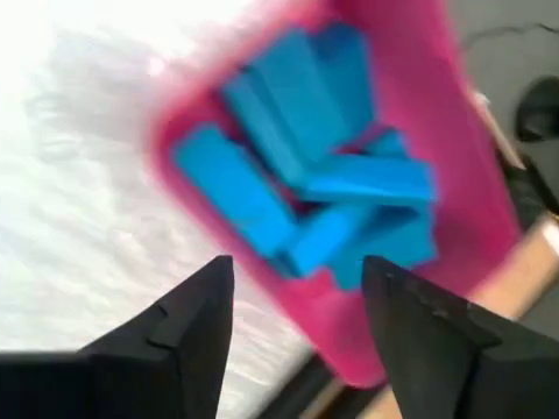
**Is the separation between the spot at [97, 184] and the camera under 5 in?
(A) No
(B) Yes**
(A) No

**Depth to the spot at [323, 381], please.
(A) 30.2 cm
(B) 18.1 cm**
(A) 30.2 cm

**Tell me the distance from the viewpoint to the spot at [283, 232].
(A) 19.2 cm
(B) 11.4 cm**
(A) 19.2 cm

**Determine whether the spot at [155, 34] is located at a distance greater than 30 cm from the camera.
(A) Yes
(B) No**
(B) No

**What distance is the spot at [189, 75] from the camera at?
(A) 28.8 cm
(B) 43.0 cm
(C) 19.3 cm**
(C) 19.3 cm

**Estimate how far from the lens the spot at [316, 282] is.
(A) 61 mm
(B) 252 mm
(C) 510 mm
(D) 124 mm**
(B) 252 mm

